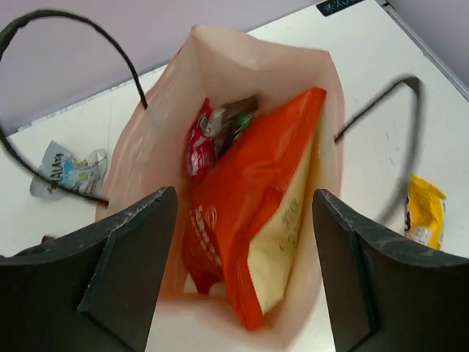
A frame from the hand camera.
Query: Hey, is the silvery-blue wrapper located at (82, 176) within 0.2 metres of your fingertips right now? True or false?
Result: false
